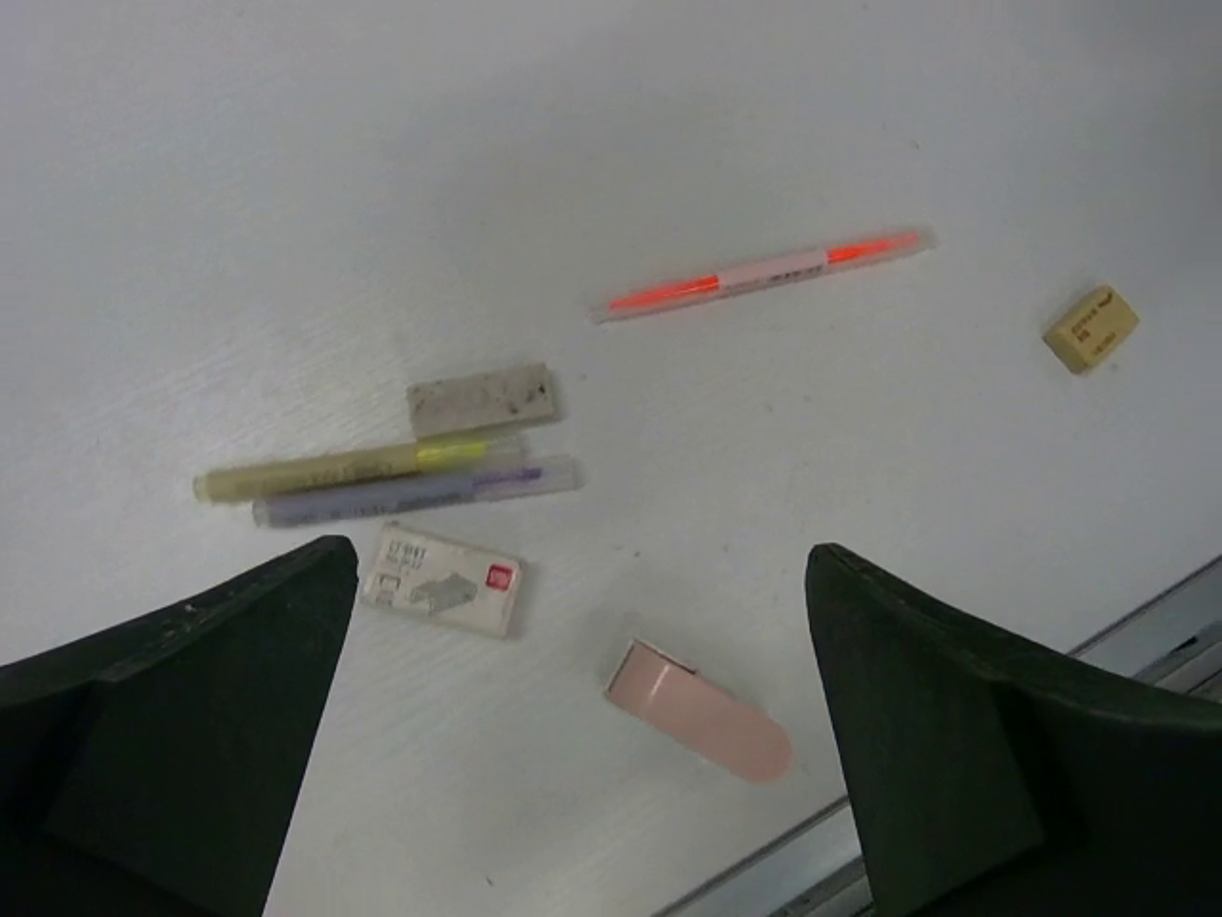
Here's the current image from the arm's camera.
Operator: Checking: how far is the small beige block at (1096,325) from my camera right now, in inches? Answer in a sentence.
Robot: Along the camera's viewing axis, the small beige block at (1096,325) is 12.3 in out.
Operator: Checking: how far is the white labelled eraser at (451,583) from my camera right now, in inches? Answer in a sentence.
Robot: Along the camera's viewing axis, the white labelled eraser at (451,583) is 10.5 in out.
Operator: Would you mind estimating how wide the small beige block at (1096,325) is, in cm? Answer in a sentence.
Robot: A grasp on the small beige block at (1096,325) requires a jaw opening of about 2.5 cm.
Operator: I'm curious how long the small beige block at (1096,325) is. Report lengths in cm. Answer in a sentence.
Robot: Along its longest axis, the small beige block at (1096,325) measures 3.6 cm.
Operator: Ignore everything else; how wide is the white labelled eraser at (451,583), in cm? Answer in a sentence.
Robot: The breadth of the white labelled eraser at (451,583) is about 2.9 cm.
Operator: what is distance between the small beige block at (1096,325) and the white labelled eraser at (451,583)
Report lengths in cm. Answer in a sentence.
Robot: The direct distance between the small beige block at (1096,325) and the white labelled eraser at (451,583) works out to 28.5 cm.
